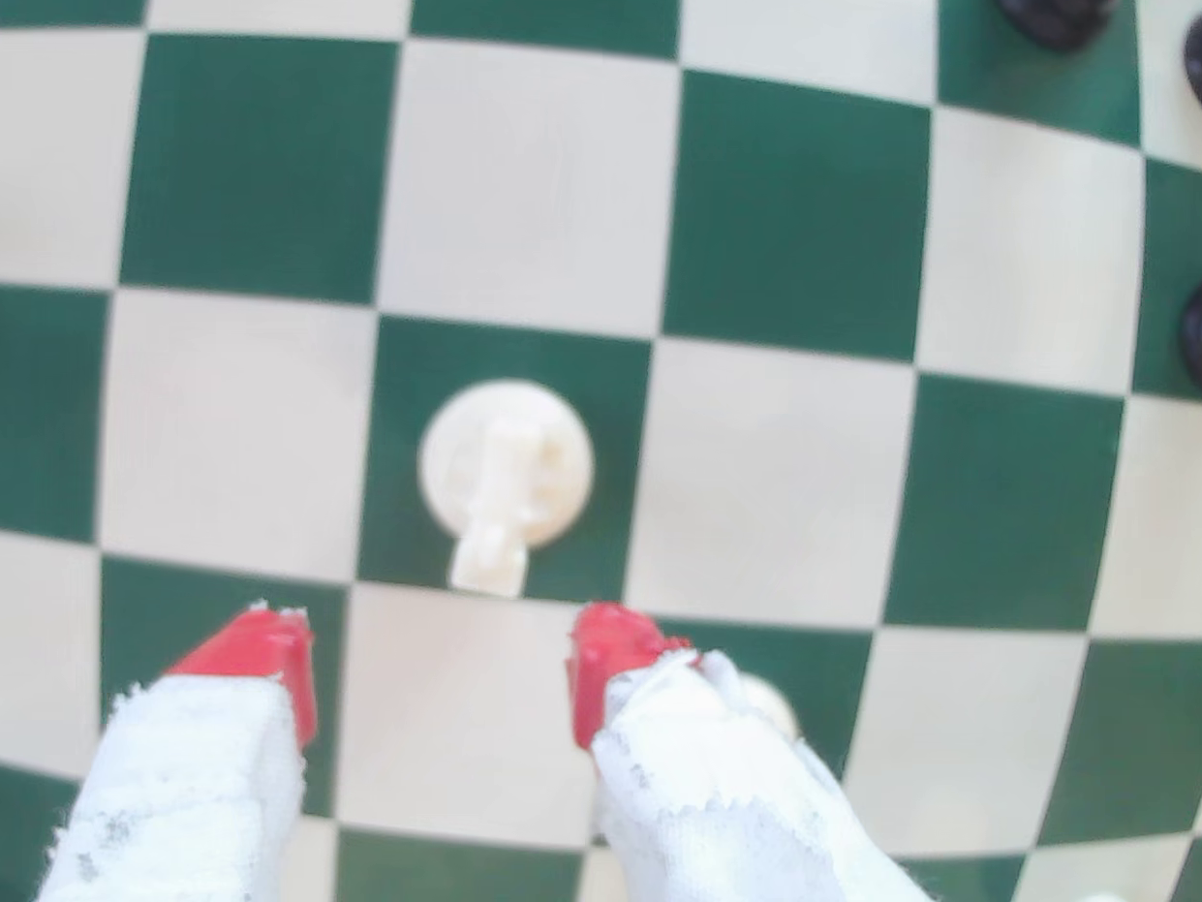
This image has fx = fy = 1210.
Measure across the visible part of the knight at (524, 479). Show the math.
Real size ≈ 2.3 cm
Opposite edges: (429, 510), (593, 458)
Apparent size = √((593 - 429)² + (510 - 458)²) = 172 px
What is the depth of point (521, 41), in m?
0.156
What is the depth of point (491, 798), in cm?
16.6
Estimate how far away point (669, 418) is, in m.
0.160
